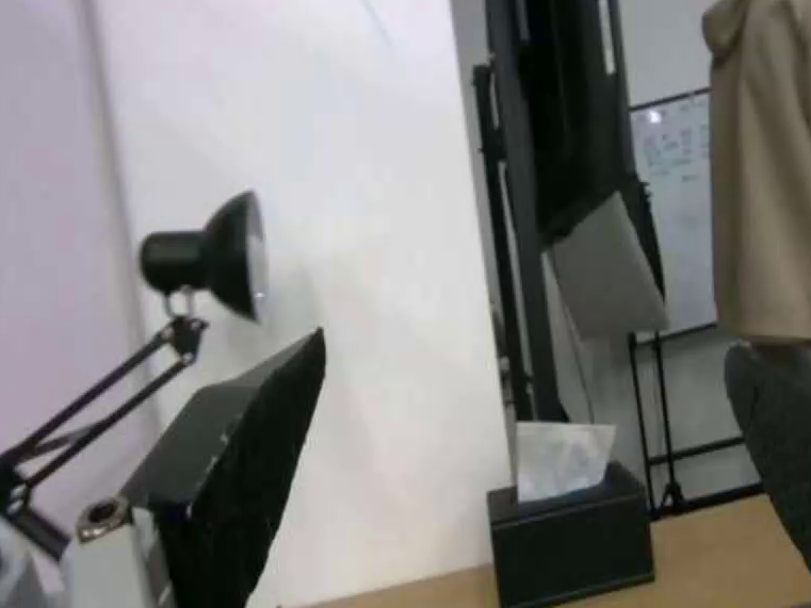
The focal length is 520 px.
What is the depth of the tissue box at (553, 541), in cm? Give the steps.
Physical size ≈ 19.8 cm
Opposite edges: (494, 555), (649, 519)
Apparent size = √((649 − 494)² + (555 − 519)²) = 159 px
Distance from the camera = focal length × physical size / apparent size = 520 × 19.8 / 159 = 64.8 cm
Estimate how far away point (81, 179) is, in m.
0.76
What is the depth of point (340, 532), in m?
0.81
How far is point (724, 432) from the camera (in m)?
2.88
